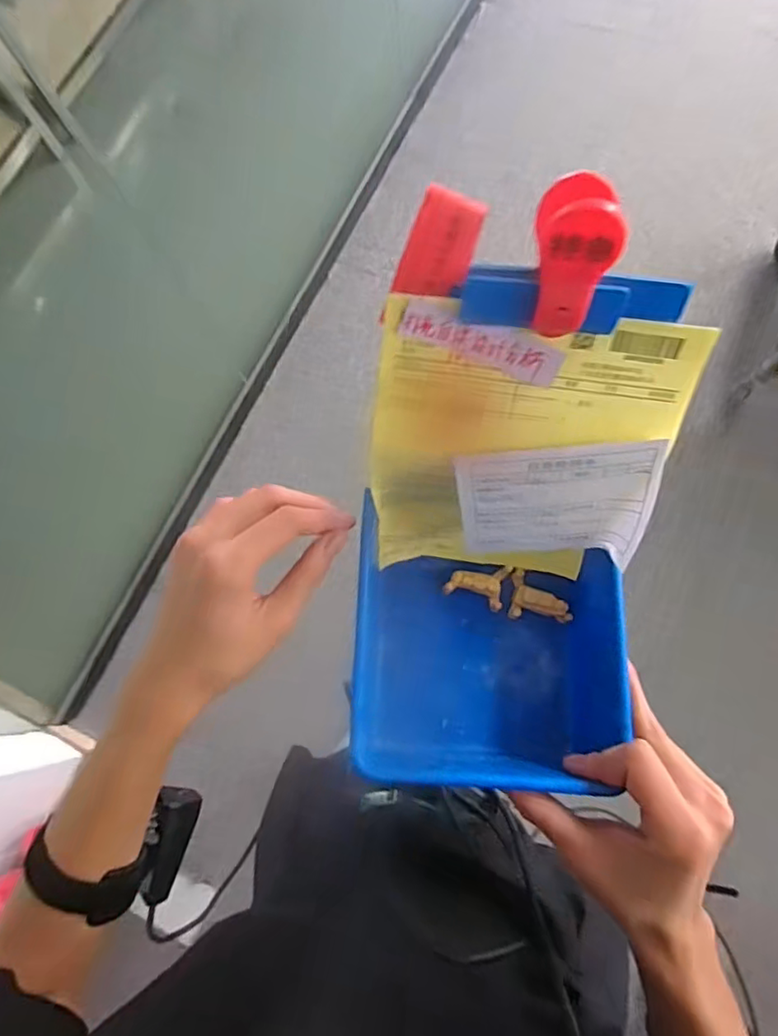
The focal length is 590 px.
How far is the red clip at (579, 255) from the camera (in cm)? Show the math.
Edge pixels: (582, 170), (577, 331)
True size: about 6.3 cm
Size in the image = sqrt((582 - 577)^2 + (331 - 170)^2) = 161 px
Distance = focal length * true size / size in the image = 590 * 6.3 / 161 = 23.1 cm
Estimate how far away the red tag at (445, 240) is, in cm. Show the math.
Edge pixels: (456, 191), (422, 296)
True size: about 4.5 cm
Size in the image = sqrt((456 - 422)^2 + (296 - 191)^2) = 110 px
Distance = focal length * true size / size in the image = 590 * 4.5 / 110 = 24.1 cm
